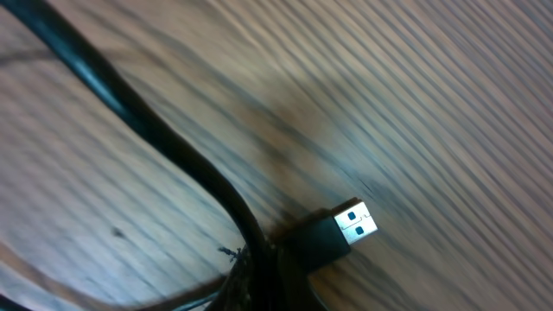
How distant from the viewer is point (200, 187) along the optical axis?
4.23 inches

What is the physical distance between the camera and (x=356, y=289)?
0.344 ft

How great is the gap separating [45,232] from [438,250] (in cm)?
15.2

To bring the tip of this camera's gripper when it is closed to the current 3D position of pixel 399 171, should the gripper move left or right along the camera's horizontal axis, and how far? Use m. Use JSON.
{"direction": "right", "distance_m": 0.047}

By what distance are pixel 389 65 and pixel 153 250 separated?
11.5 cm

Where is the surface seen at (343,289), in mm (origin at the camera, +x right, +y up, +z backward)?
(26, -51, -105)

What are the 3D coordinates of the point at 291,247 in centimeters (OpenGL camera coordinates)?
(0.6, -3.4, -10.2)

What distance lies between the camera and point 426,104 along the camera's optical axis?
105mm

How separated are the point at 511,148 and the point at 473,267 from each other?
0.047 meters

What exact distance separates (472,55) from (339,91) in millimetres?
52

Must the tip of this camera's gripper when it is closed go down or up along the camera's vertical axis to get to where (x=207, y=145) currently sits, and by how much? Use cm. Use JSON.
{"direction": "up", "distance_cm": 3.8}

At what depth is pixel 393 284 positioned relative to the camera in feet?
0.343

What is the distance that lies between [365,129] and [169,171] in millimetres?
76

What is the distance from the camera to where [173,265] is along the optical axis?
0.108 meters

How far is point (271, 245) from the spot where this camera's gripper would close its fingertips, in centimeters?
0.4

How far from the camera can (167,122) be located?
0.355 feet

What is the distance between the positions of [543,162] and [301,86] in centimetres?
9.4

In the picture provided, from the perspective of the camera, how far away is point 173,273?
10.8 cm

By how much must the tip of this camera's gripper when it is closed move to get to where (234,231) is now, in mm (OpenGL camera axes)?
(-15, 5, -12)

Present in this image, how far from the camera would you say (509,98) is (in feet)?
0.341

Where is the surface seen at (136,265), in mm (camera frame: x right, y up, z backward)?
(-53, -43, -108)

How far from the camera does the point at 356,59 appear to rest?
0.348 feet
